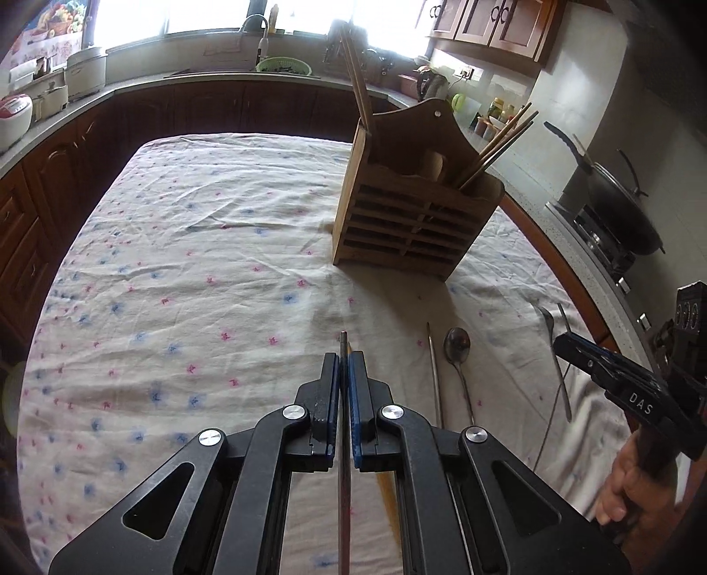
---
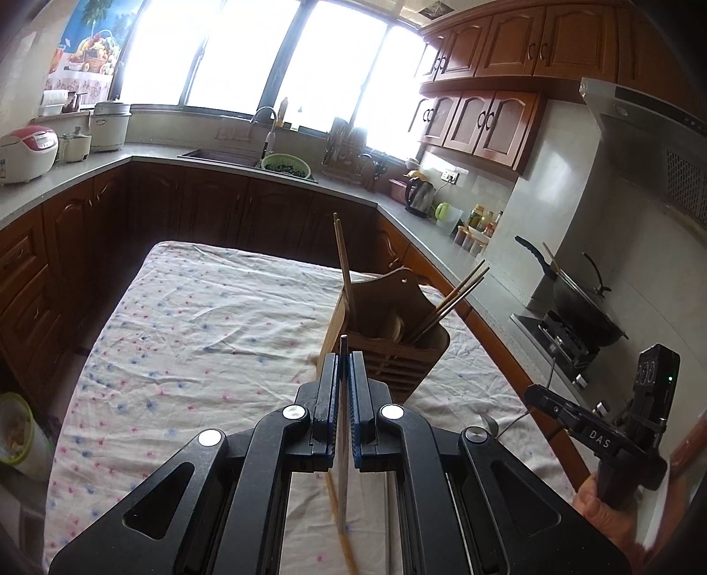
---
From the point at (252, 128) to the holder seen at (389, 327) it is 178.0 centimetres.
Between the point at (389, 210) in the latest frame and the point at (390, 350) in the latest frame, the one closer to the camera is the point at (390, 350) in the latest frame.
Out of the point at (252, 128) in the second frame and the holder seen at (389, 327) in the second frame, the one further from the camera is the point at (252, 128) in the second frame.
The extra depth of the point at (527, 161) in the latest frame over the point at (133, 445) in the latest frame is 68.0 centimetres.
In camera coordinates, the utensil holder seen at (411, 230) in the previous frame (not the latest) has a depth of 25.8 centimetres.
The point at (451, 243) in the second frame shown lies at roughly 126.4 centimetres from the camera.
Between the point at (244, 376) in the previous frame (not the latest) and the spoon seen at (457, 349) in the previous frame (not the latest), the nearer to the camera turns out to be the point at (244, 376) in the previous frame (not the latest).
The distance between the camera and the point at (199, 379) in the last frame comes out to 30.7 centimetres.
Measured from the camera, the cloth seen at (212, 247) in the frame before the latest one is 26.0 centimetres away.
